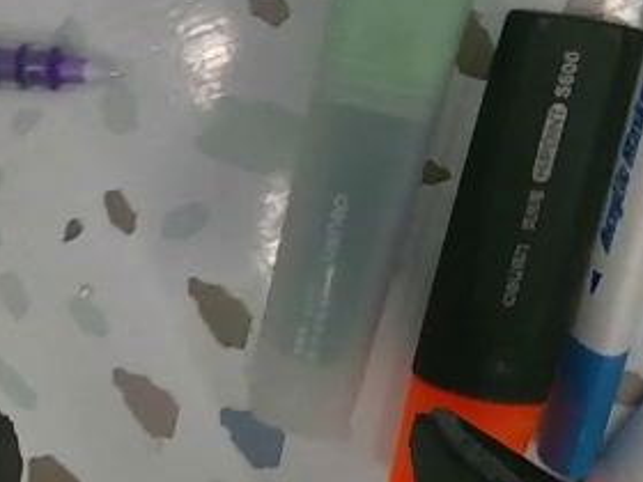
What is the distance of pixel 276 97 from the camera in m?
0.184

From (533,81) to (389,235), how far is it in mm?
41

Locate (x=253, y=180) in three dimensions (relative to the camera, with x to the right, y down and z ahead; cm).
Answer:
(-1.4, -1.3, 19.0)

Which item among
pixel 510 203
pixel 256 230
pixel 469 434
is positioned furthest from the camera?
pixel 256 230

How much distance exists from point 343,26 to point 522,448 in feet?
0.305

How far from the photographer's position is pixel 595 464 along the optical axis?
200mm

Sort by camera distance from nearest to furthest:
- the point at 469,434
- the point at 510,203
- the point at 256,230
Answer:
the point at 469,434
the point at 510,203
the point at 256,230

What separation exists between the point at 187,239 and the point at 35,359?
0.051m

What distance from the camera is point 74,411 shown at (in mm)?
214

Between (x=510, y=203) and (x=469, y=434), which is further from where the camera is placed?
(x=510, y=203)

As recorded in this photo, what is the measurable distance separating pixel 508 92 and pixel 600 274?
0.133 ft

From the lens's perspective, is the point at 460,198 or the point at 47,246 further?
the point at 47,246

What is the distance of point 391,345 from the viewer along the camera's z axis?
199mm

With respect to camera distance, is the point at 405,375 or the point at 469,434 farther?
the point at 405,375

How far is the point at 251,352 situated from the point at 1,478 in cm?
8.2

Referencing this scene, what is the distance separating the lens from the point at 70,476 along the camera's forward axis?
22.1 cm

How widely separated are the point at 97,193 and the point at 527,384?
0.098m

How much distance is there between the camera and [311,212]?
0.188 m

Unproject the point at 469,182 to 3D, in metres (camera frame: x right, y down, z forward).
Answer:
(0.027, -0.011, 0.176)

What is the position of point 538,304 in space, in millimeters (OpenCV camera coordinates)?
(41, 12, 177)

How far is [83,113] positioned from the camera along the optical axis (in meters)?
0.189

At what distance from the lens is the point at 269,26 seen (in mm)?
179

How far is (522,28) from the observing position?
166mm
